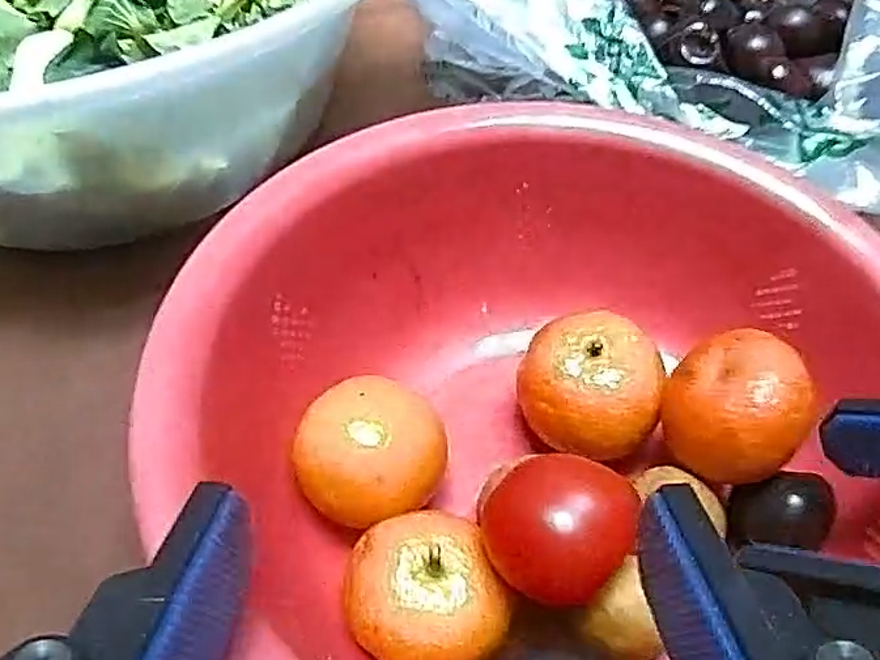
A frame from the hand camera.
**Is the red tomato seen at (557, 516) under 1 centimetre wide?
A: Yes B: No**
B

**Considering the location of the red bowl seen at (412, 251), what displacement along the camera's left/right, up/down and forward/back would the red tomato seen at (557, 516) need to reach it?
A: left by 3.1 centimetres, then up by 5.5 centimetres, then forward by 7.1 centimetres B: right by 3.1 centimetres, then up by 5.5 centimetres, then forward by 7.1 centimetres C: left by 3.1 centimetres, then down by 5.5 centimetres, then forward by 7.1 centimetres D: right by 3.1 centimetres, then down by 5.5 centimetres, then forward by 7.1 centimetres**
A

